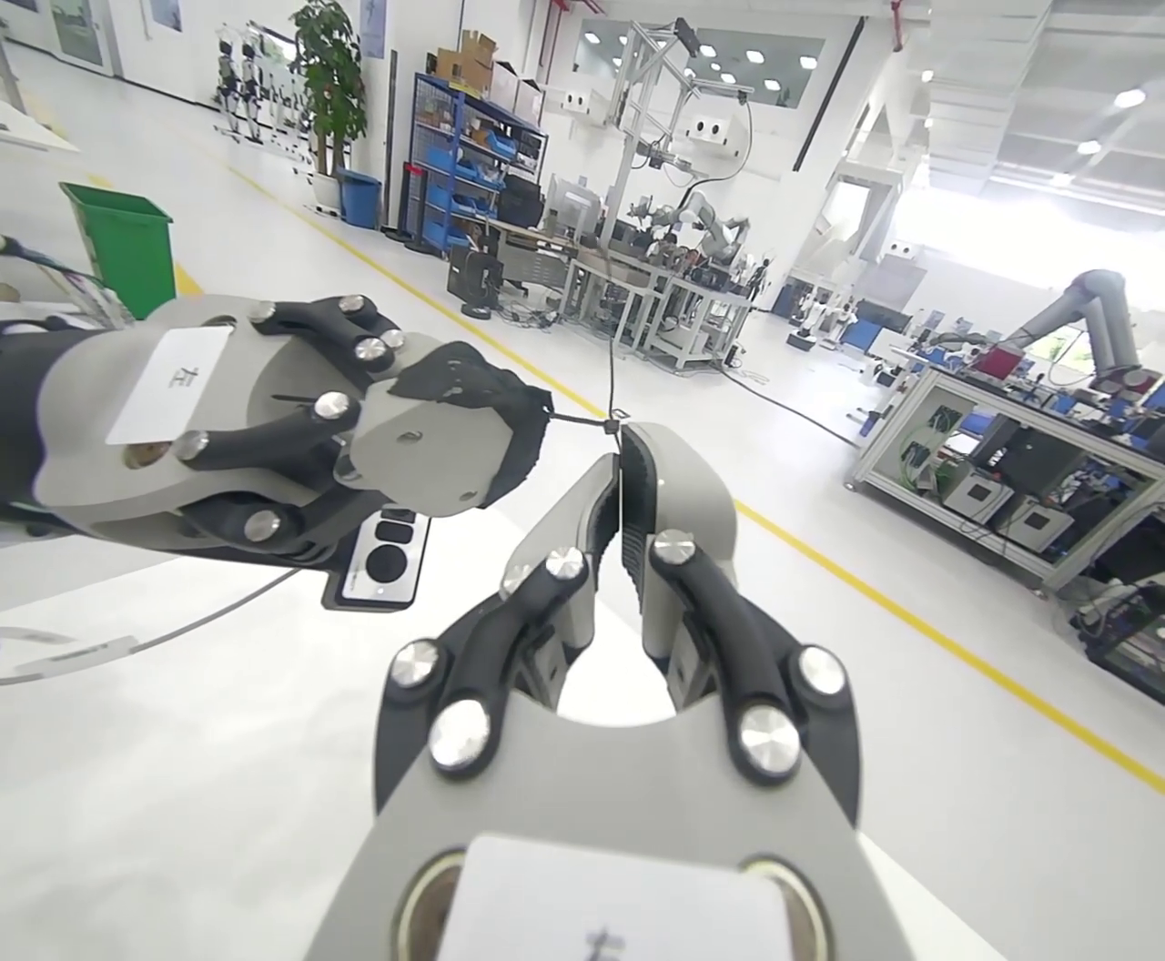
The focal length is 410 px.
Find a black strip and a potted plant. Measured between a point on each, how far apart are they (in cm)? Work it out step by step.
Black strip: at (859, 28), depth ≈ 449.1 cm
Potted plant: at (325, 41), depth ≈ 365.6 cm
Difference in the image plane ≈ 540.9 cm
Depth difference = 449.1 - 365.6 = 83.5 cm
Distance = sqrt(difference in the image plane^2 + depth difference^2) = sqrt(540.9^2 + 83.5^2) = 547.3 cm
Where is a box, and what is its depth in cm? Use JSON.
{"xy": [528, 105], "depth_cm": 430.1}
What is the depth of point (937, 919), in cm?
33.8
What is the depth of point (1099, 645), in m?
2.002
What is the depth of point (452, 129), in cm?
395.9
